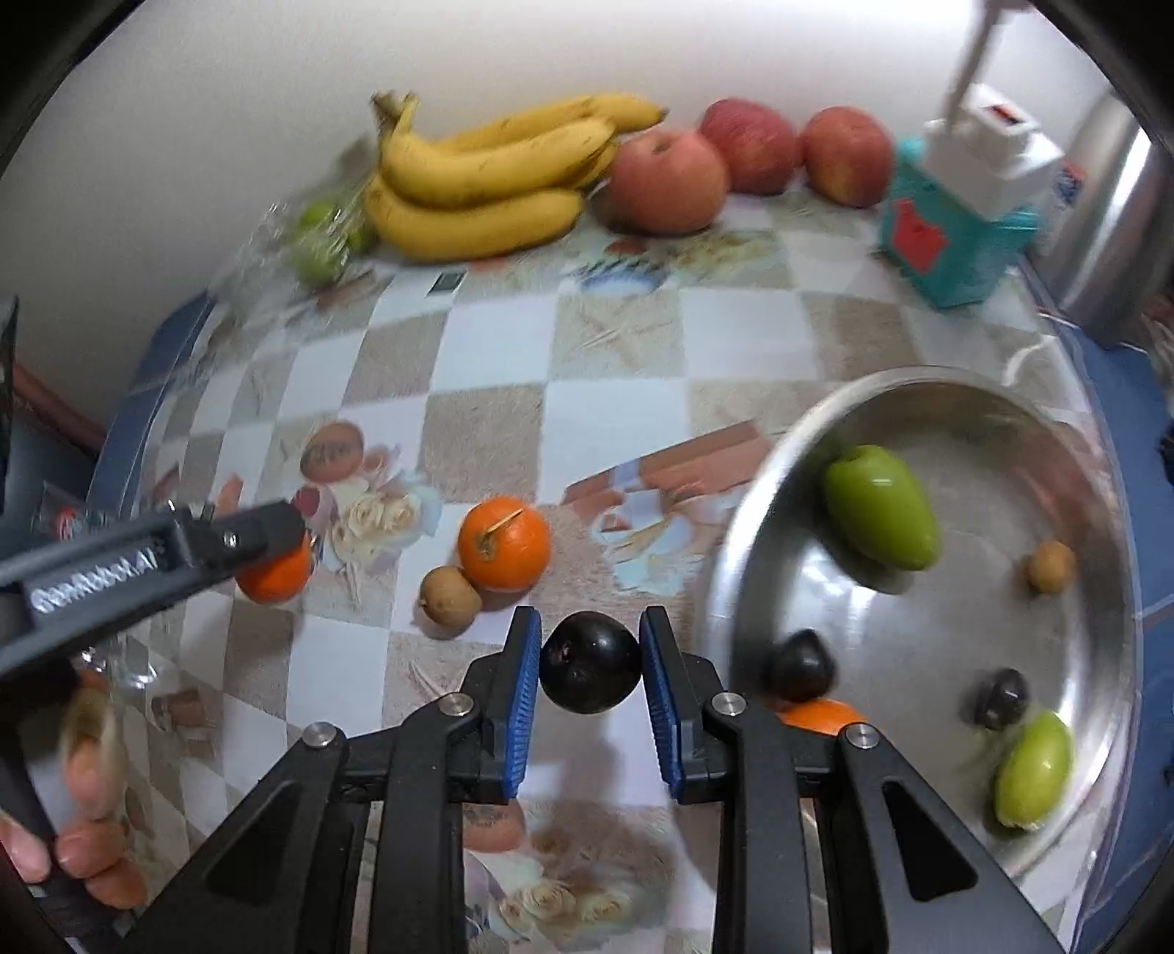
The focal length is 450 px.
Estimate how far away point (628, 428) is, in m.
0.198
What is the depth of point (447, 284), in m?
0.259
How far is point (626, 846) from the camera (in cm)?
13.9
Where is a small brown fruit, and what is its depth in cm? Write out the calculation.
Pixel: (450, 601)
Edge pixels: (428, 573), (469, 624)
Size in pixels = √((469 - 428)² + (624 - 573)²) = 65 px
Physical size ≈ 2.6 cm
Distance = focal length · physical size / size in pixels = 450 · 2.6 / 65 = 18.0 cm
